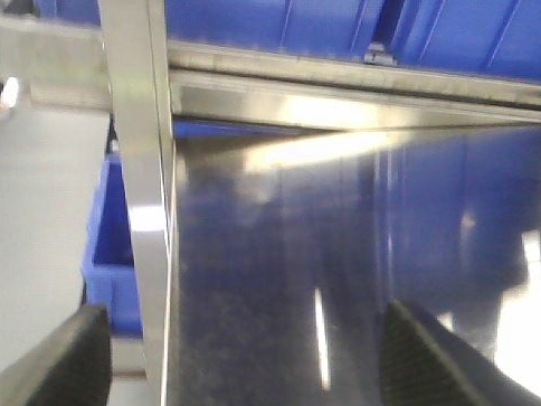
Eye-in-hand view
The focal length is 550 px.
(1) In the actual world, the spot at [302, 243] is how far from the spot at [172, 224] in cm? Answer in JSON.
Solution: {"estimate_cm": 12}
(2) What is the depth value of the spot at [111, 305] in cm? Answer in JSON.
Solution: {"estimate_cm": 92}
(3) Tell me the distance from the camera to the spot at [462, 264]. Report lengths in cm. Answer in JSON.
Solution: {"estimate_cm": 50}
(4) Can you tell how far the spot at [32, 162] is from the camera in cm? Answer in JSON.
Solution: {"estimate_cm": 208}
(5) Looking from the camera, how much further away is the spot at [86, 254] than the spot at [302, 243] in cm? Answer in JSON.
Solution: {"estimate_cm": 43}
(6) Depth reading at the spot at [172, 224] in cm? Answer in JSON.
Solution: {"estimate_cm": 52}
